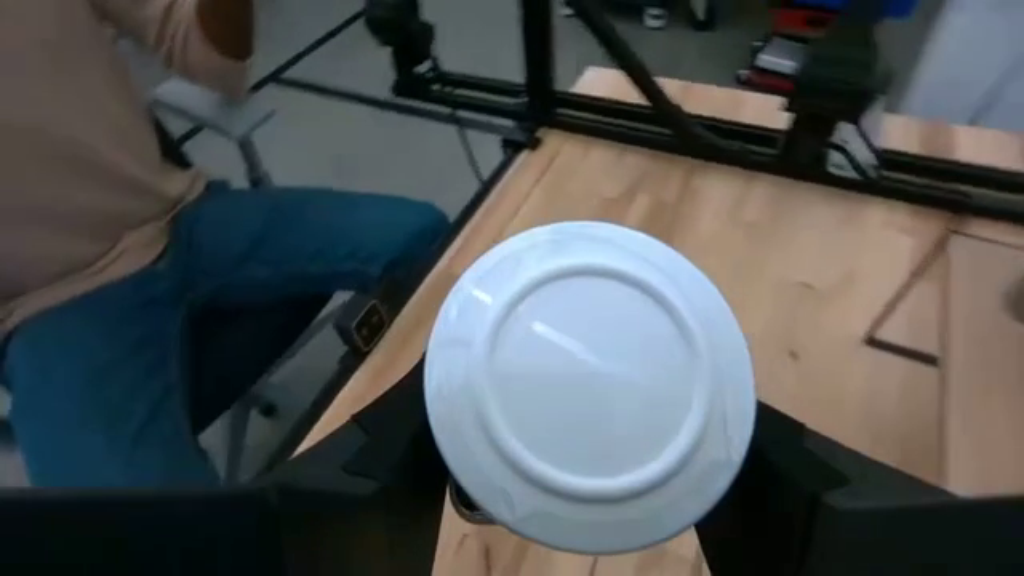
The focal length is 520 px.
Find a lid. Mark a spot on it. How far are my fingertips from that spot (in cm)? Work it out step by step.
Where the fingertips would meet: pixel (564, 381), depth ≈ 10.9 cm
Lid: pixel (592, 400), depth ≈ 6.5 cm
Forward = object depth − fingertip depth = 6.5 − 10.9 = -4.4 cm
Right of the fingertips ≈ -0.1 cm
Down from the fingertips ≈ -0.5 cm
Straight-line distance = √(forward² + right² + down²) = √((-4.4)² + (-0.1)² + (-0.5)²) = 4.4 cm
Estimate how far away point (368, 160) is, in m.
2.056
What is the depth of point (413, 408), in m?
0.079
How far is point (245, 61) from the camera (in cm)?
70.8
